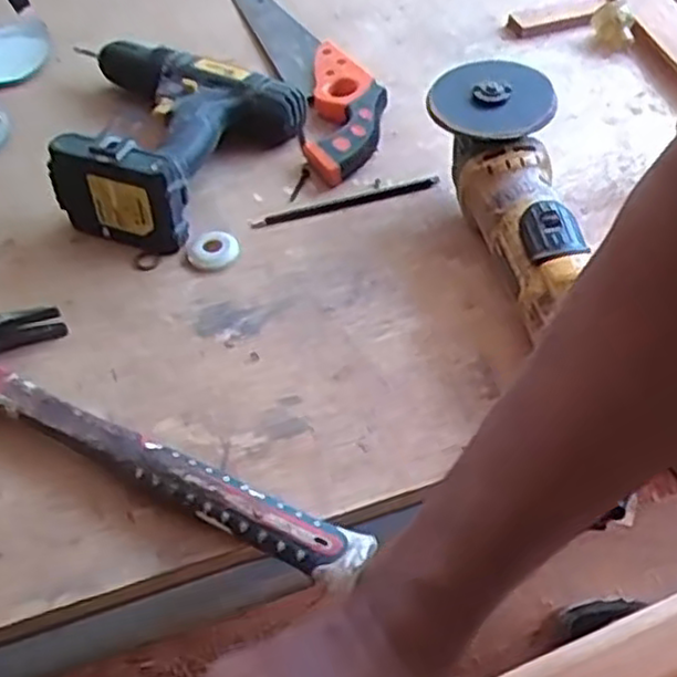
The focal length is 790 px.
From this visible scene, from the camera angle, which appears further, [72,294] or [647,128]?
[647,128]

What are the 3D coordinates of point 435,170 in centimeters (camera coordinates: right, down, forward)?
(8.2, -14.1, 66.7)

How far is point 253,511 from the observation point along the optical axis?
17.62 inches

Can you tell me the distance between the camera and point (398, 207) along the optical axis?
2.129ft

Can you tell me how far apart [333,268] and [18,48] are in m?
0.44

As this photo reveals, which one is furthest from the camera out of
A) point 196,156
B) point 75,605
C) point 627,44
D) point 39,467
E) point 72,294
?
point 627,44

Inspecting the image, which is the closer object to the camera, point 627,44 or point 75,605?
point 75,605

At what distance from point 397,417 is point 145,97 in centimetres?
41.8

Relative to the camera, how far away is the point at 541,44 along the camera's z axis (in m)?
0.80

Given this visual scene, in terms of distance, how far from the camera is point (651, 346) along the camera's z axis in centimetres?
30.9

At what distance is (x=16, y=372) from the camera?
52.5 centimetres

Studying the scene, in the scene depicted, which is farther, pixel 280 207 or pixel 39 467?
pixel 280 207

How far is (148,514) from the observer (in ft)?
1.56

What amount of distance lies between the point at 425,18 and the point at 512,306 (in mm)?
428

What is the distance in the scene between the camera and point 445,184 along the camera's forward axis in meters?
0.66

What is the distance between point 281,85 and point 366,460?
356mm

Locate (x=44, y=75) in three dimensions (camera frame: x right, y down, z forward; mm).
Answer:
(-282, -252, 761)

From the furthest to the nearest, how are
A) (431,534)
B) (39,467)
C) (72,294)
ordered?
(72,294) → (39,467) → (431,534)

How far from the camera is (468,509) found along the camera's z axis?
32.2cm

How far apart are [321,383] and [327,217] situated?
0.545 ft

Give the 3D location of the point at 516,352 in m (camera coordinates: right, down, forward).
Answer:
(0.122, 0.009, 0.540)

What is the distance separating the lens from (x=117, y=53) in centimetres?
73.1

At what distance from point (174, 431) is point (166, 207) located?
0.580 feet
